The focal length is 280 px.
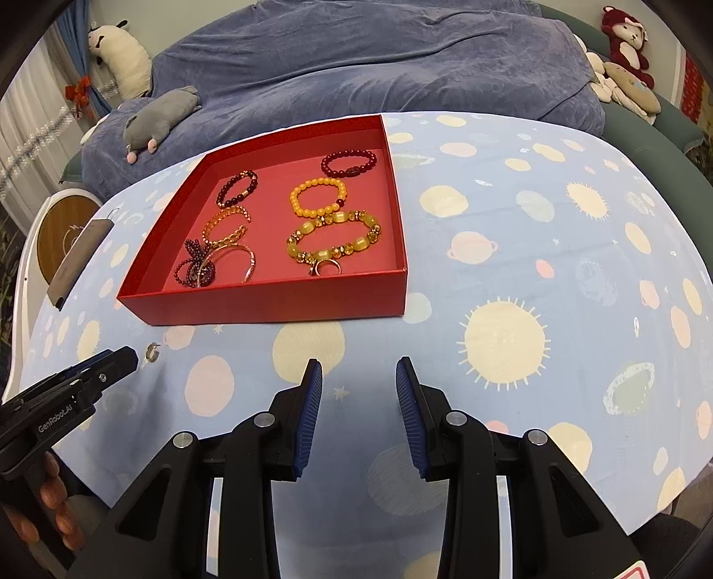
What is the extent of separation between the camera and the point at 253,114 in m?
0.716

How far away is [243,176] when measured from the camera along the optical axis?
0.325 meters

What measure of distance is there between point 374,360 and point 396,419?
0.135ft

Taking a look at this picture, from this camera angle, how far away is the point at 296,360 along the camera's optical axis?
0.603ft

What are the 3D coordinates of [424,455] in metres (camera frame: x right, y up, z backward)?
(0.019, -0.045, -0.069)

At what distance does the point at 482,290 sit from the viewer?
19.1 cm

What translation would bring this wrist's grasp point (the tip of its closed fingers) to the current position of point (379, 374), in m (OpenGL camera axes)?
(0.013, -0.011, -0.042)

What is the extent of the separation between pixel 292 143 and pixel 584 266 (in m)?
0.353

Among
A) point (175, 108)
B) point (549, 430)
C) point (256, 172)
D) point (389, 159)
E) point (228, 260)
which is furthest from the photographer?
point (175, 108)

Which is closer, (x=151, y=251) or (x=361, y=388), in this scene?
(x=361, y=388)

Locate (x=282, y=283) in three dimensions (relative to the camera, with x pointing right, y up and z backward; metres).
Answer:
(-0.043, 0.010, -0.154)

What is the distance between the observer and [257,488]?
5.1cm

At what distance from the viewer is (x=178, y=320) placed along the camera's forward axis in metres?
0.200

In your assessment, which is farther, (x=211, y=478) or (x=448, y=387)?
(x=448, y=387)

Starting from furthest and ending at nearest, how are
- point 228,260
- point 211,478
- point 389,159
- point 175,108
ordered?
point 175,108
point 228,260
point 389,159
point 211,478

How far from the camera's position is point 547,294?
7.08 inches

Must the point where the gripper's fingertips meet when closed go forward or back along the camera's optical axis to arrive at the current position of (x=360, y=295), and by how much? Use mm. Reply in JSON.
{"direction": "forward", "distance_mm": 36}

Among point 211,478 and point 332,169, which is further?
point 332,169

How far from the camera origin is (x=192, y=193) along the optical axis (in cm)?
28.2

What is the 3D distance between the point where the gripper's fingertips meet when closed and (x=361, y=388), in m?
0.043

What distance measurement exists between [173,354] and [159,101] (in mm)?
1259

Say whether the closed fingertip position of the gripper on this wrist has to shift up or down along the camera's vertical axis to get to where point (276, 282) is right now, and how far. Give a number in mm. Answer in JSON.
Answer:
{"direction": "up", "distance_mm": 46}

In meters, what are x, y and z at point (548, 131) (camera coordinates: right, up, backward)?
(0.333, 0.294, -0.328)

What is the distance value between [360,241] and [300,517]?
0.668ft

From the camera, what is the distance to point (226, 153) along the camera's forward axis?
305 millimetres

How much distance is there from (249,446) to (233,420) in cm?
12.1

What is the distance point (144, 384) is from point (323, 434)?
0.575 ft
